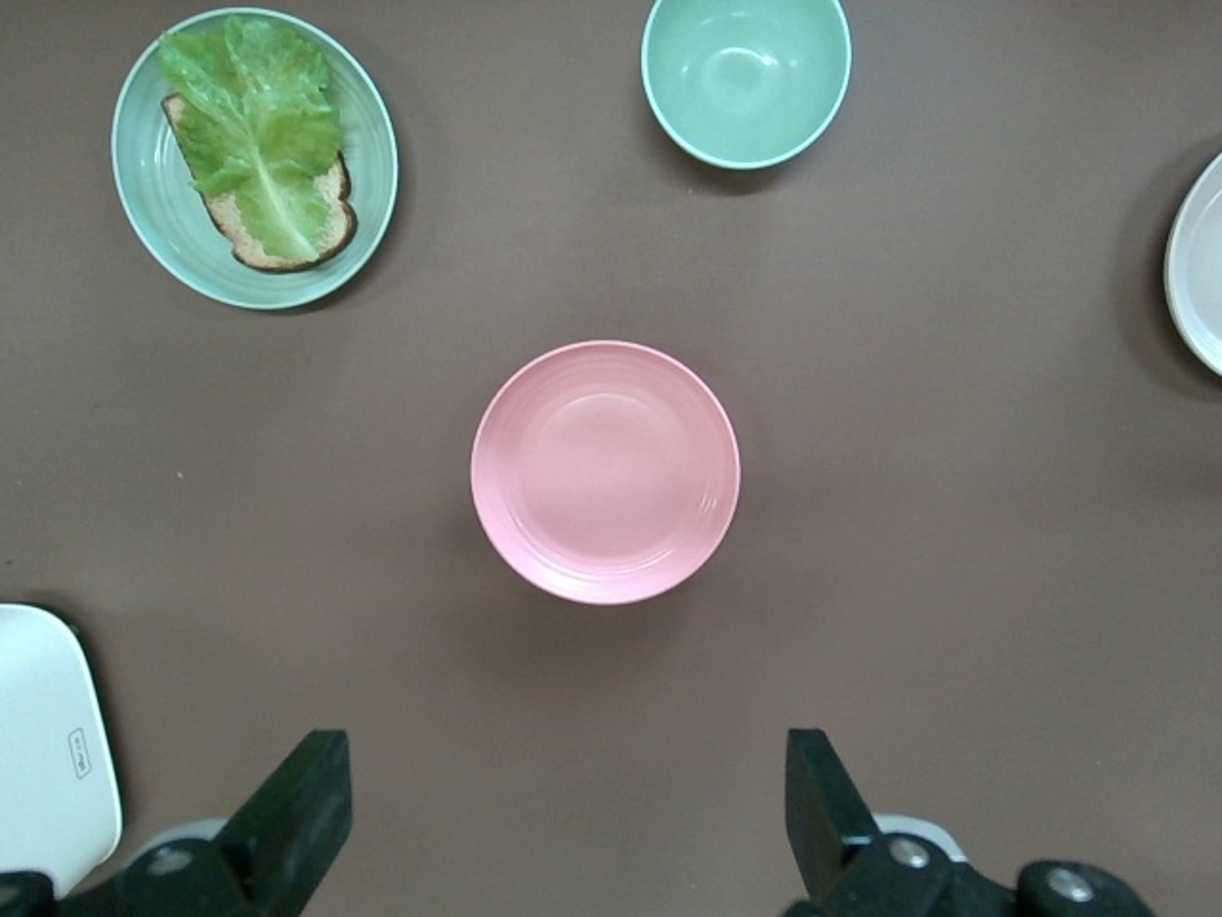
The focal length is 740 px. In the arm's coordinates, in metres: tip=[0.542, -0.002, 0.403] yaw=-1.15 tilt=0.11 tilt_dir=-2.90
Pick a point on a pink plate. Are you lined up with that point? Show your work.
Pink plate: pixel (604, 459)
Going straight down, the gripper lands at: (613, 446)
Gap right in the image ≈ -0.007 m
Gap up in the image ≈ -0.010 m
Image right, in the arm's axes = (cos(yaw), sin(yaw)) = (cos(-1.15), sin(-1.15)) = (0.408, -0.913)
Image up, in the arm's axes = (-sin(yaw), cos(yaw)) = (0.913, 0.408)
Move = gap right * image right + gap up * image up = -0.007 * (0.408, -0.913) + (-0.010) * (0.913, 0.408) = (-0.012, 0.002) m
New position = tip + move = (0.542, -0.002) + (-0.012, 0.002) = (0.530, 0.000) m
Distance to move = sqrt((-0.012)^2 + 0.002^2) = 0.012 m
Lined up (within 0.02 m)? 0.012 < 0.02, so yes
